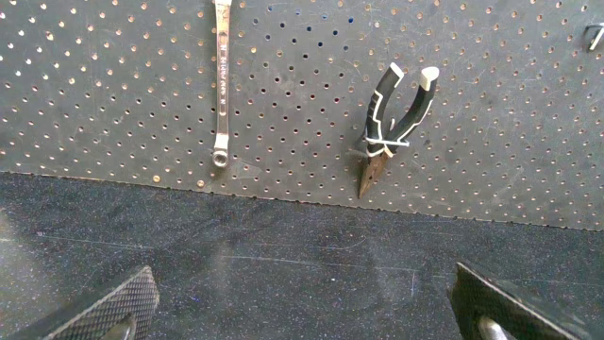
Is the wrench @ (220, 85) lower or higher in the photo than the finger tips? higher
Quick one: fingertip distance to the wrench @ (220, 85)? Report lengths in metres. about 0.259 m
